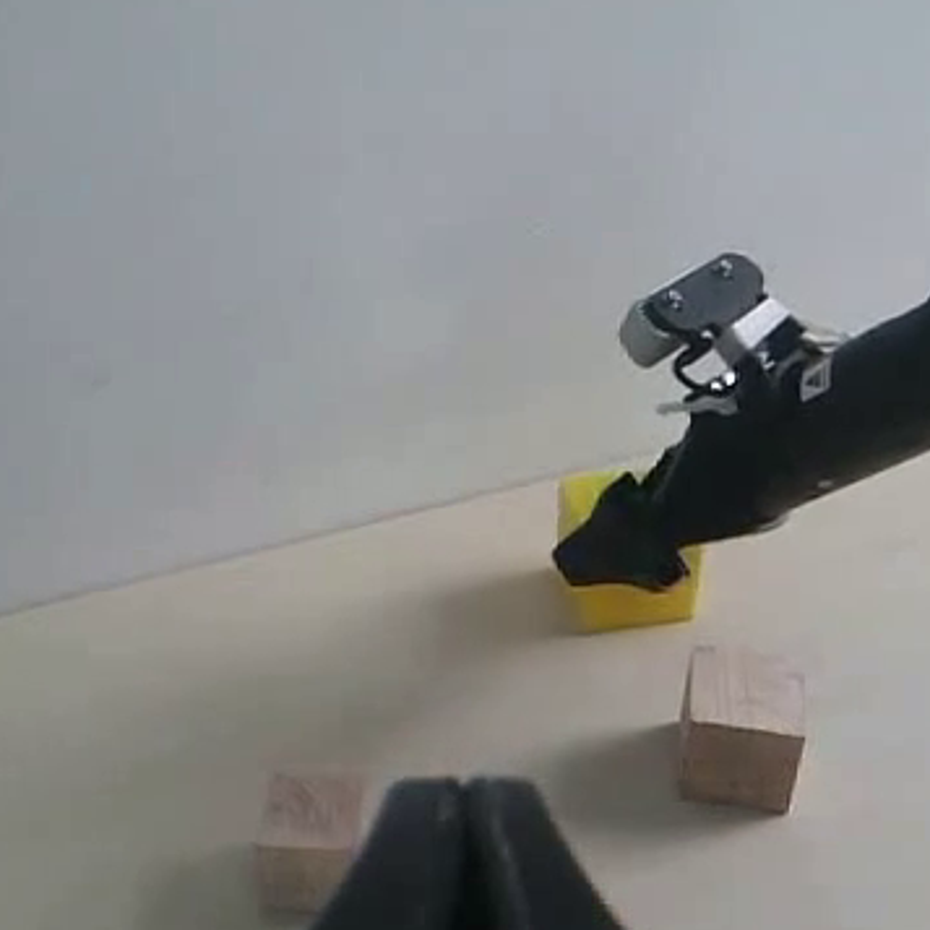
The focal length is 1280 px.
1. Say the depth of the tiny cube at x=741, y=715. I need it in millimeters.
552
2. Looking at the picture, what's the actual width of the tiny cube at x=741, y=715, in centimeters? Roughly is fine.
5
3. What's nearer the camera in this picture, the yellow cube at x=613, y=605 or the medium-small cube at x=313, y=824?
medium-small cube
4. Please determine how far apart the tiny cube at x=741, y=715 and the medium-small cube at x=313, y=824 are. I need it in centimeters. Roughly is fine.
19
